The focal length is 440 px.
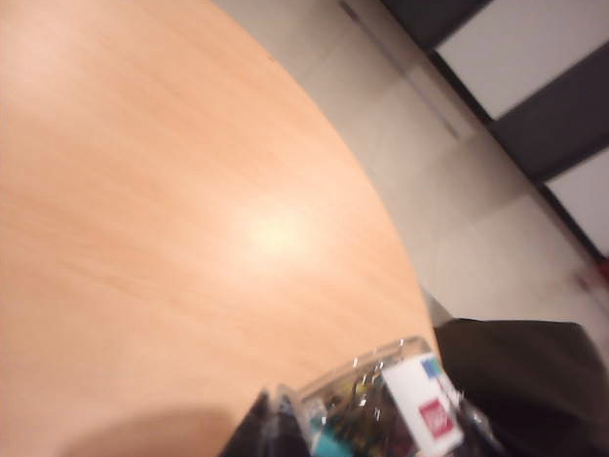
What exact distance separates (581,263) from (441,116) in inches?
78.65

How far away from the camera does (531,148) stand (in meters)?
3.906

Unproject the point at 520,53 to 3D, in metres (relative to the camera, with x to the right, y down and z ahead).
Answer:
(1.757, -1.425, 3.586)

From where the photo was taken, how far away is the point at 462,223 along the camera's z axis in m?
2.674

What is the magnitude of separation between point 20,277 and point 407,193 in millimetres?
2256

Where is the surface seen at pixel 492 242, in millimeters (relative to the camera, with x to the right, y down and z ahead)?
(1228, 89, 2872)

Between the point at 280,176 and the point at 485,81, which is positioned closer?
the point at 280,176

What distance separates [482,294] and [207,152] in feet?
7.396

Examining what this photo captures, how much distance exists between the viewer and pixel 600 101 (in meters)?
3.526

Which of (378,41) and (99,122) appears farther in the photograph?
(378,41)

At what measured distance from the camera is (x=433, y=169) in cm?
281.3

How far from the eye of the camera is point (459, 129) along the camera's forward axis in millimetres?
3660

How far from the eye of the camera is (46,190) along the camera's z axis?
301 mm

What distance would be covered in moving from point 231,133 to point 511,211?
3463mm

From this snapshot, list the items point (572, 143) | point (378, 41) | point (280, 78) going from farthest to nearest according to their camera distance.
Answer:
point (572, 143) > point (378, 41) > point (280, 78)

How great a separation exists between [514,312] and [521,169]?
1962mm

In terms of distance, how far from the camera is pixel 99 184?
33.1cm

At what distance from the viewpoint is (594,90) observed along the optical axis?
11.515 feet

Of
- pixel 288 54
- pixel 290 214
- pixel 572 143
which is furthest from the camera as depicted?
pixel 572 143

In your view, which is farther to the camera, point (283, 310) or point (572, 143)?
point (572, 143)

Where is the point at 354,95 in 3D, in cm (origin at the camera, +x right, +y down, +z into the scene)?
(28.7, -76.5, 255.2)

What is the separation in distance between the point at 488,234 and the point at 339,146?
255.3 cm

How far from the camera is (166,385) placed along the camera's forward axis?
0.952 feet
